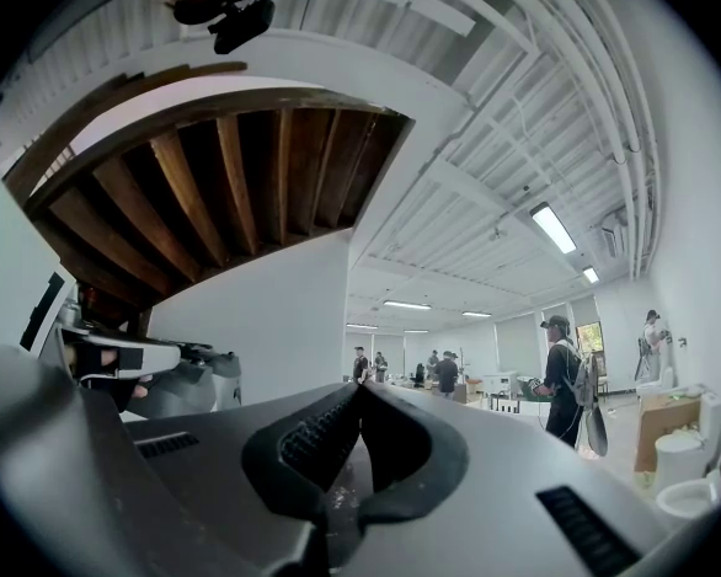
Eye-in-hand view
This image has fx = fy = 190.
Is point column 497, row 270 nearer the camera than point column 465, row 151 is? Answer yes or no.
No
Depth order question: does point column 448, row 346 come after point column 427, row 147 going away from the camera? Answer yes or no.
Yes
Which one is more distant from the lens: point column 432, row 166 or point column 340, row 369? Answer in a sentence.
In terms of distance to the camera, between point column 432, row 166 and point column 340, row 369 the larger belongs to point column 340, row 369.
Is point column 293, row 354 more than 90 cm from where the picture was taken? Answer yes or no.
Yes
